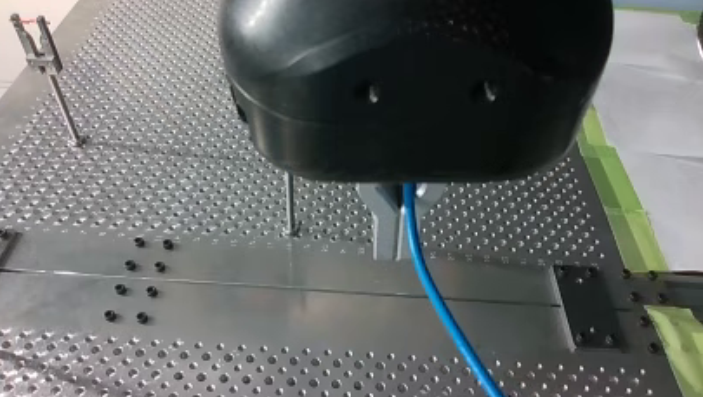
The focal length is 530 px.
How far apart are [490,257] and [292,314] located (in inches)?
8.97

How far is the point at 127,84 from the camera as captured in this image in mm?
761

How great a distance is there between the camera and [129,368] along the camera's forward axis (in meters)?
0.469

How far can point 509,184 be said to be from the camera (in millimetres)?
668

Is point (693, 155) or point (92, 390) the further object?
point (693, 155)

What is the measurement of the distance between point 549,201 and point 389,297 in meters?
0.252

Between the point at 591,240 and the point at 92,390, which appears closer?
the point at 92,390

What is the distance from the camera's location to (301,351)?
0.493 m

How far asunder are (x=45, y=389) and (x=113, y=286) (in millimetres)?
110

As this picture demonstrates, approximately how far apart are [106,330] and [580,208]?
1.781 ft

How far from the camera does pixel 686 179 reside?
2.296 feet

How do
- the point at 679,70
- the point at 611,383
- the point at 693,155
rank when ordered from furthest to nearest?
the point at 679,70
the point at 693,155
the point at 611,383

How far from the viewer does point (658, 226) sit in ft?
2.096

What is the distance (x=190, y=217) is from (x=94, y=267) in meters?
0.110

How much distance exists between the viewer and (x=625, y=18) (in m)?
0.998

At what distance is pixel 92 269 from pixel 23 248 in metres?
0.082

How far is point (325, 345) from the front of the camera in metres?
0.498

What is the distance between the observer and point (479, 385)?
1.563 ft

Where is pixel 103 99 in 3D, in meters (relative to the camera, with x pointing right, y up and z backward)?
(-0.341, 0.136, -0.735)

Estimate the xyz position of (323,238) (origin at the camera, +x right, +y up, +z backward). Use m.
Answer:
(-0.031, -0.045, -0.589)

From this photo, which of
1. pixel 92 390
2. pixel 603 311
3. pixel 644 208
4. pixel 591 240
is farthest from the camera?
pixel 644 208

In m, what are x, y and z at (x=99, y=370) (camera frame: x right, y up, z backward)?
(-0.223, -0.153, -0.466)

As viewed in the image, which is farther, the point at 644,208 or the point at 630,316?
the point at 644,208
